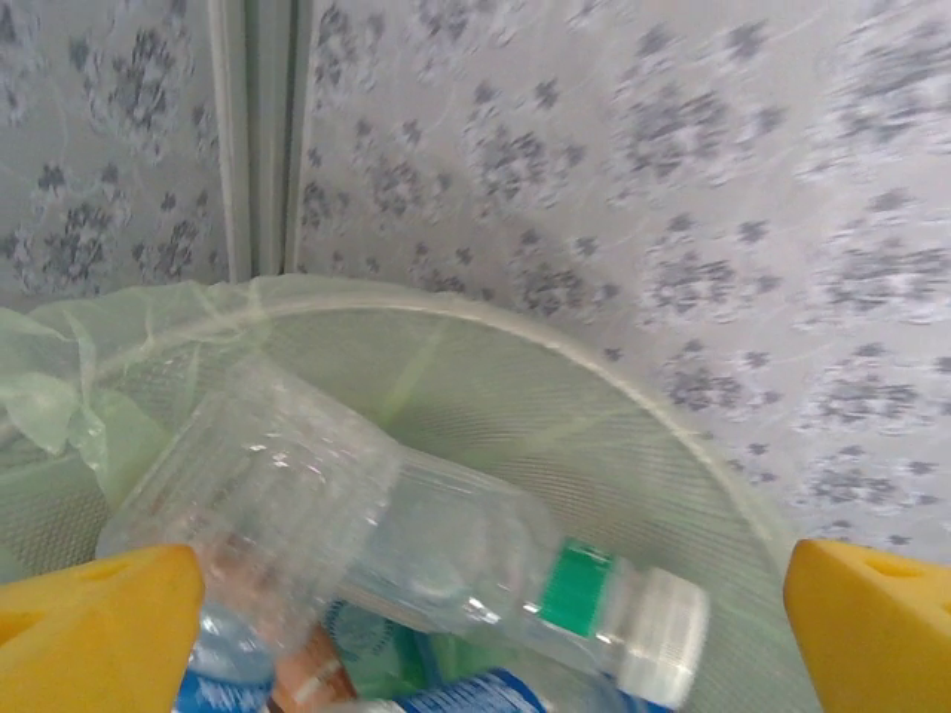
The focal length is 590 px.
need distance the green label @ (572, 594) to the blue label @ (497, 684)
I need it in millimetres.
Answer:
38 mm
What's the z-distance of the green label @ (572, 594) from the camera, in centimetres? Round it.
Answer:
19 cm
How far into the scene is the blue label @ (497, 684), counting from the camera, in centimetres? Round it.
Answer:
19 cm
